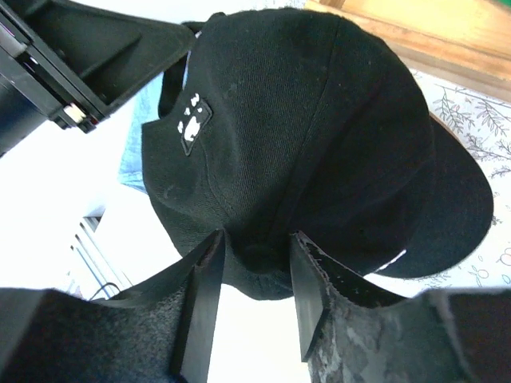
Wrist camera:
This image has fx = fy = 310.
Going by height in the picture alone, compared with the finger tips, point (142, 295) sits lower.
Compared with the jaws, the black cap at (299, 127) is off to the right.
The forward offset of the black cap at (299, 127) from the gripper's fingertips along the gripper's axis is 4.3 centimeters.
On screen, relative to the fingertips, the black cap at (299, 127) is higher.
